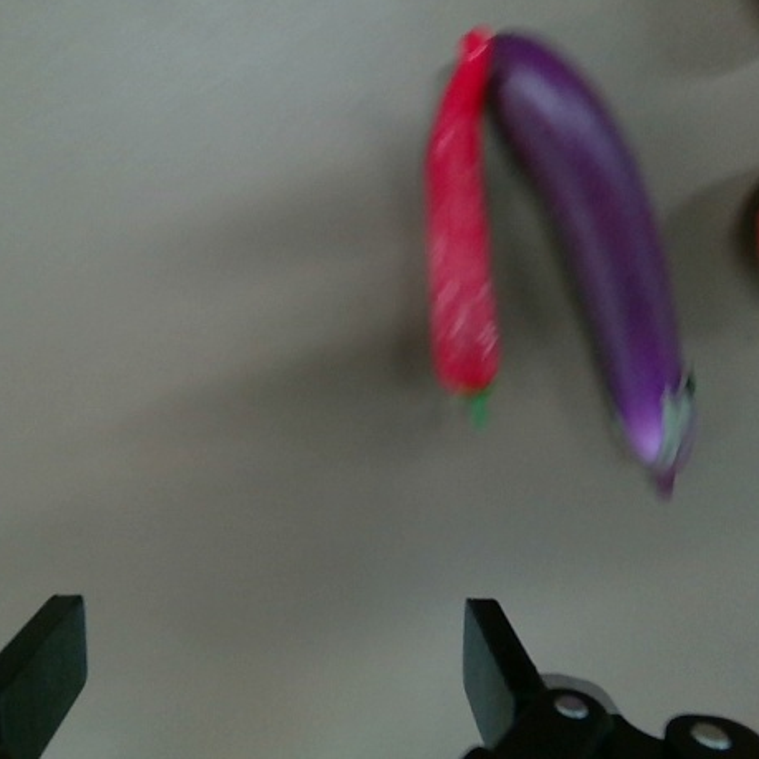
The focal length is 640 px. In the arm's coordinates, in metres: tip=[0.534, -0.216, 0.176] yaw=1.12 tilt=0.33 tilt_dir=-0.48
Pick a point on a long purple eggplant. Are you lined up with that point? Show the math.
Long purple eggplant: at (561, 129)
Going straight down, the gripper lands at: (299, 350)
Offset right in the picture ≈ 0.107 m
Offset up in the picture ≈ 0.107 m
Picture right, in the arm's axes = (cos(yaw), sin(yaw)) = (cos(1.12), sin(1.12)) = (0.436, 0.900)
Picture up, in the arm's axes = (-sin(yaw), cos(yaw)) = (-0.900, 0.436)
Move = offset right × picture right + offset up × picture up = 0.107 × (0.436, 0.900) + 0.107 × (-0.900, 0.436) = (-0.050, 0.143) m
New position = tip + move = (0.534, -0.216) + (-0.050, 0.143) = (0.484, -0.073) m
Distance to move = √((-0.050)² + 0.143²) = 0.151 m
Lined up (within 0.02 m)? 0.151 ≥ 0.02, so no
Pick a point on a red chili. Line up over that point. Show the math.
Red chili: at (465, 336)
Going straight down, the gripper lands at: (299, 350)
Offset right in the picture ≈ 0.078 m
Offset up in the picture ≈ 0.016 m
Picture right, in the arm's axes = (cos(yaw), sin(yaw)) = (cos(1.12), sin(1.12)) = (0.436, 0.900)
Picture up, in the arm's axes = (-sin(yaw), cos(yaw)) = (-0.900, 0.436)
Move = offset right × picture right + offset up × picture up = 0.078 × (0.436, 0.900) + 0.016 × (-0.900, 0.436) = (0.020, 0.077) m
New position = tip + move = (0.534, -0.216) + (0.020, 0.077) = (0.554, -0.139) m
Distance to move = √(0.020² + 0.077²) = 0.080 m
Lined up to begin with (within 0.02 m)? 0.080 ≥ 0.02, so no
